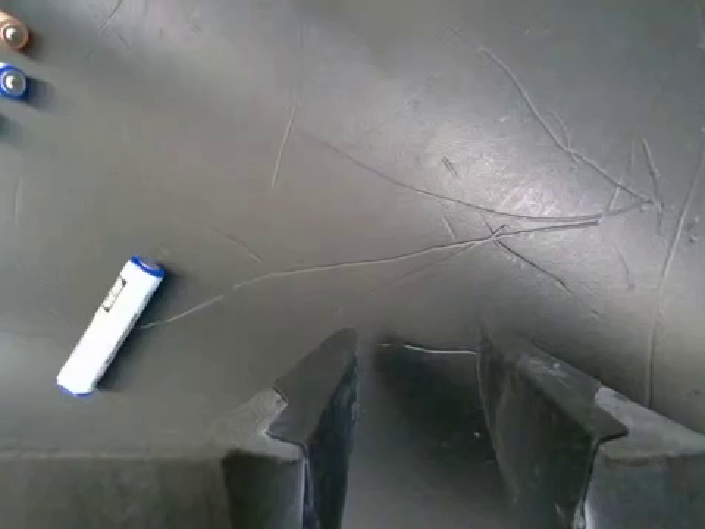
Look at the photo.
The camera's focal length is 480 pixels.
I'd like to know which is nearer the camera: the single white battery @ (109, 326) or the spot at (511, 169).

The spot at (511, 169)

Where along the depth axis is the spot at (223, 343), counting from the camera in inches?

Approximately 5.3 in

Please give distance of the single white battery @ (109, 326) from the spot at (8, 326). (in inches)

Approximately 2.1 in

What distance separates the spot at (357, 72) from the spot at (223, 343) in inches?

Approximately 3.3 in

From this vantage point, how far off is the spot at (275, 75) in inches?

Approximately 5.5 in

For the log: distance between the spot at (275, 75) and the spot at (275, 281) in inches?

Approximately 2.4 in

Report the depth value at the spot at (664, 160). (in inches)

Approximately 4.1 in

